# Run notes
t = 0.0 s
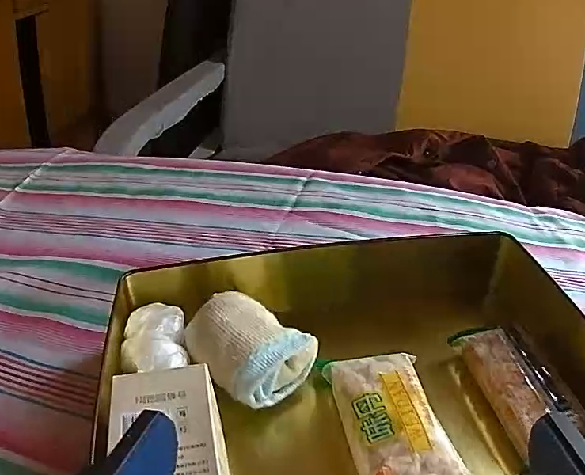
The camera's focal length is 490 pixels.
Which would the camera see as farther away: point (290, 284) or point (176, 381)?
point (290, 284)
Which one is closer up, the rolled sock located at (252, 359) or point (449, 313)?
the rolled sock located at (252, 359)
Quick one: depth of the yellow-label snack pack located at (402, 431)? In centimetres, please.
~22.7 centimetres
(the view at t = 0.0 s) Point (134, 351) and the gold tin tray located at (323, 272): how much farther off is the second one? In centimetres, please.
~7.2 centimetres
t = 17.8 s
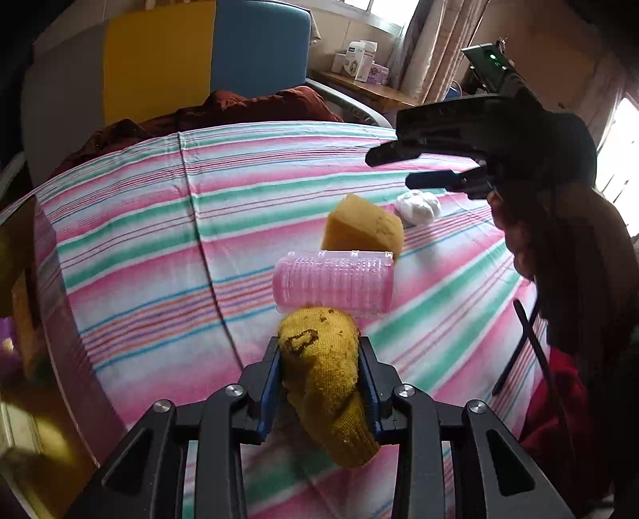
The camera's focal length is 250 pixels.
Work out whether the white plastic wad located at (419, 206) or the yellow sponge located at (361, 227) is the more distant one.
the white plastic wad
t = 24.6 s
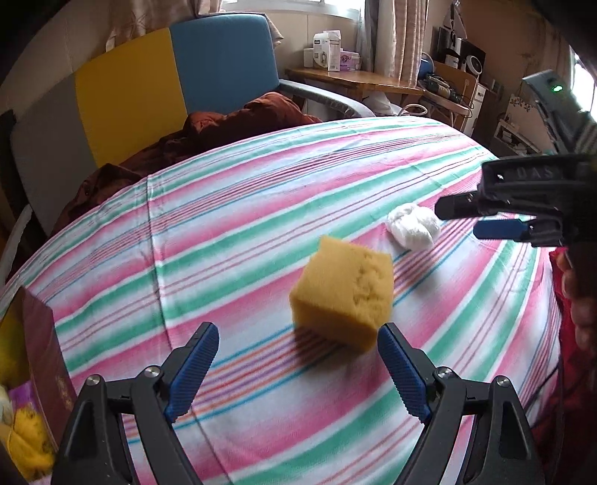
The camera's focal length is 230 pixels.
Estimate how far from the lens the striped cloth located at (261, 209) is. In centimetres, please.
~23.0 centimetres
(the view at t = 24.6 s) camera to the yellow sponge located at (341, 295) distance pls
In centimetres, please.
~13.2 centimetres
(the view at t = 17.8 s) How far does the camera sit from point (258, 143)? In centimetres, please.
~29.7 centimetres
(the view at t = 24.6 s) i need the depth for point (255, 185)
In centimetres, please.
~25.6 centimetres
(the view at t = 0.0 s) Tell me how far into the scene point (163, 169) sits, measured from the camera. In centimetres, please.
~53.9 centimetres
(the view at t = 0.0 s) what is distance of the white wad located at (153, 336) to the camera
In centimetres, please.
~26.9 centimetres
